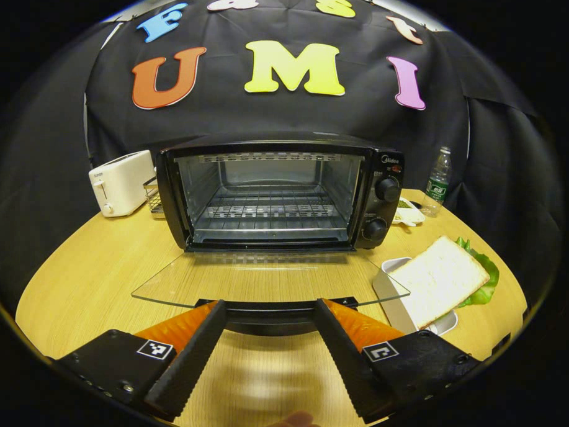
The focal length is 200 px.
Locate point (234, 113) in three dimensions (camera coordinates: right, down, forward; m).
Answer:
(-0.152, -0.361, 0.538)

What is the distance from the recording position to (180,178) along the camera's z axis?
225mm

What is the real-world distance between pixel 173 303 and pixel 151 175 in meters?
0.48

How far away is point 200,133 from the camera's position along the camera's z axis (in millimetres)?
553

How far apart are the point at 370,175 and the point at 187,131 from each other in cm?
58.6

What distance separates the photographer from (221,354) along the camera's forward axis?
0.15 metres

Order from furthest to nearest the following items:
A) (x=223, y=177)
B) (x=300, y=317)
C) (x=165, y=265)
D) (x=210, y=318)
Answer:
(x=223, y=177) > (x=165, y=265) > (x=300, y=317) > (x=210, y=318)

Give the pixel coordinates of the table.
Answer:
(85, 272)

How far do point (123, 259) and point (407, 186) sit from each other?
92.6 cm

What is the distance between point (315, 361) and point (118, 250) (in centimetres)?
39.1

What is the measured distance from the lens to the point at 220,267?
0.891 ft

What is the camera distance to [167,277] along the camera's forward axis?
0.793 ft

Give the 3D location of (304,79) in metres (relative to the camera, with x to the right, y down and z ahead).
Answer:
(0.070, -0.493, 0.503)

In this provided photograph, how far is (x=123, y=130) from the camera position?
492 mm

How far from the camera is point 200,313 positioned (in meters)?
0.11

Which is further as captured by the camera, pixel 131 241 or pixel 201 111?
pixel 201 111

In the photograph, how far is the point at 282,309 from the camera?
0.433ft

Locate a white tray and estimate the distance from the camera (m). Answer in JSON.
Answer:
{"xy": [392, 299], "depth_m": 0.187}

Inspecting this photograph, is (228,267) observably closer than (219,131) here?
Yes

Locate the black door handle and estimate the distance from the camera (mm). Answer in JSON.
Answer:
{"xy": [270, 314], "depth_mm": 130}
